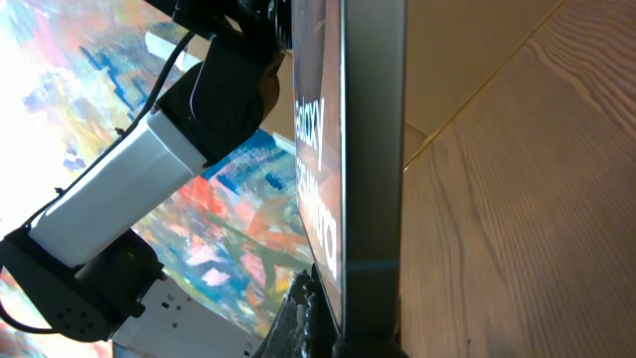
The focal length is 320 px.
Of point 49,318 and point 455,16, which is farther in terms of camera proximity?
point 455,16

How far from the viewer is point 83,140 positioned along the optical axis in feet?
3.287

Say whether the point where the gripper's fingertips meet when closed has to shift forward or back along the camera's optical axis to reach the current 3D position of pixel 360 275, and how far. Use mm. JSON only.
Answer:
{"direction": "back", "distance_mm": 37}

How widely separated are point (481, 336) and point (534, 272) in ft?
0.307

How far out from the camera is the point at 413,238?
2.012 ft

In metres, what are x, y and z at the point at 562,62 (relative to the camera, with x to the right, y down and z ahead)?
(0.366, -0.170, 0.470)

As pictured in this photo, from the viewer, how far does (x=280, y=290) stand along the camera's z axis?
1.292 meters

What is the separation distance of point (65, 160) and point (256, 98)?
116.1 cm

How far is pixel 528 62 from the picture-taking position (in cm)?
55.3

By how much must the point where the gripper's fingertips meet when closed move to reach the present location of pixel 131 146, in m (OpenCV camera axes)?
(-0.142, -0.059, 0.154)

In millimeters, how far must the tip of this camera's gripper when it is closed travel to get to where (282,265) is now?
1138

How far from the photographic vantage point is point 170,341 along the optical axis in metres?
0.331

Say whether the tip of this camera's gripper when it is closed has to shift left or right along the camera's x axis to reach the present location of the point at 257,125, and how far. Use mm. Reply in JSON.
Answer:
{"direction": "left", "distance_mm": 44}

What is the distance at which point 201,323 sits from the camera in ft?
1.165

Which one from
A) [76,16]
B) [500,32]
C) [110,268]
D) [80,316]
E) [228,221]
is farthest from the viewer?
[228,221]

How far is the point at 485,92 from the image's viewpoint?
63.7 cm

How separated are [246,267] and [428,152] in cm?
83.4

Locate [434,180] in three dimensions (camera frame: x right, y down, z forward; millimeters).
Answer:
(242, 6, 651)

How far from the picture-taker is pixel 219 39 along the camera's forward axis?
8.78 inches

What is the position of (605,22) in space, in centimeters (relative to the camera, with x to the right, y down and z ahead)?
(39.6, -21.1, 43.6)

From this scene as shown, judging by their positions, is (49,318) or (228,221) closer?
(49,318)

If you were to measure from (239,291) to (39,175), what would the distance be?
0.866 metres

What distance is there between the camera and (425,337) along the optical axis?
448mm

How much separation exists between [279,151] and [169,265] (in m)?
0.826

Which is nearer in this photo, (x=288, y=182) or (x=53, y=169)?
(x=288, y=182)

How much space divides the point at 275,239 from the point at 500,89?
2.627 feet

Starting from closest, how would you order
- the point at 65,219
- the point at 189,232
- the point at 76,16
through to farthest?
the point at 65,219
the point at 76,16
the point at 189,232
